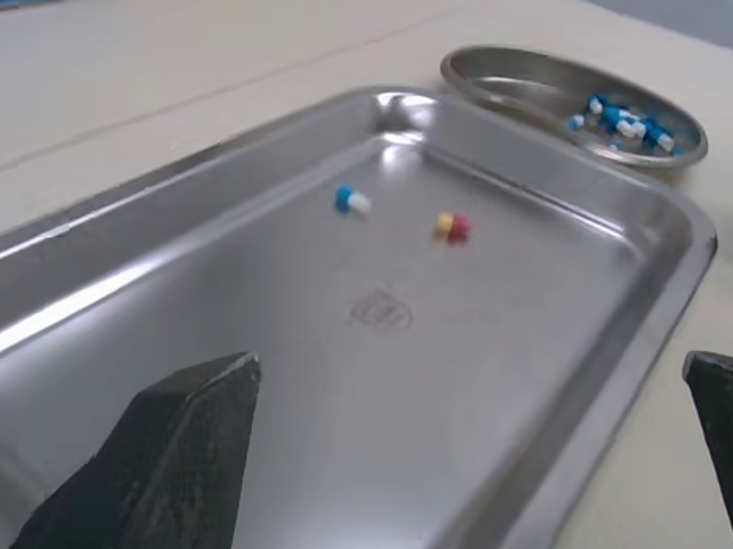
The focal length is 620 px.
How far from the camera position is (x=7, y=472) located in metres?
0.174

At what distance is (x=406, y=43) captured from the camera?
48.5cm

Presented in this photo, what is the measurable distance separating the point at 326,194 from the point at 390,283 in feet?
0.237

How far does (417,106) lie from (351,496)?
246mm

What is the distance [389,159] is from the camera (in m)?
0.348

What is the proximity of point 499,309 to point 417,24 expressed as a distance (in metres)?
0.349

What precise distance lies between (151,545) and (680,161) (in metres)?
0.343

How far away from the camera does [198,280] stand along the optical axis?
0.247 m

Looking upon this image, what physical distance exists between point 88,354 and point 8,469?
4.6cm

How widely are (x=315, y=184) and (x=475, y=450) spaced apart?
6.63 inches

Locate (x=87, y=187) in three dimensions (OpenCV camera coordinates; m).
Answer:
(-0.119, -0.037, 0.279)

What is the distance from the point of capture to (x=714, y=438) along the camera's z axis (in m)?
0.088

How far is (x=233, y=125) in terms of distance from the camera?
33.9cm

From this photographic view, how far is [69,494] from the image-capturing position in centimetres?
6.3

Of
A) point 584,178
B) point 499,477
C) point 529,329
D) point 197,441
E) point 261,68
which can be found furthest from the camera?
point 261,68

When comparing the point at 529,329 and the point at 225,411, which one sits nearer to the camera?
the point at 225,411

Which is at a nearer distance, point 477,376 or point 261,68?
point 477,376

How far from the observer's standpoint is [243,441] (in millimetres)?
93

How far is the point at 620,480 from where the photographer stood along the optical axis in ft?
0.615

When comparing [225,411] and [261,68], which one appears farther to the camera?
[261,68]

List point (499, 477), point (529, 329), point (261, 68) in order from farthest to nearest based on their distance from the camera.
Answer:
point (261, 68) > point (529, 329) > point (499, 477)

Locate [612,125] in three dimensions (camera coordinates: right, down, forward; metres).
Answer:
(0.164, -0.100, 0.404)

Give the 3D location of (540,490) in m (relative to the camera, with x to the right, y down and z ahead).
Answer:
(0.048, 0.059, 0.164)
